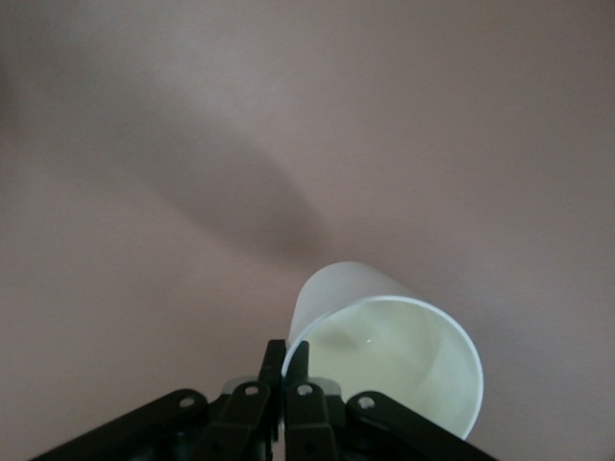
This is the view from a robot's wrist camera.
### Quick one: depth of the spot at (164, 337)?
a) 146 cm b) 14 cm c) 31 cm d) 67 cm
c)

### The spot at (246, 170) is how far from the camera?
a) 47 cm b) 29 cm
b)

### Distance of the spot at (250, 181) from camera < 20 cm?
a) Yes b) No
b)

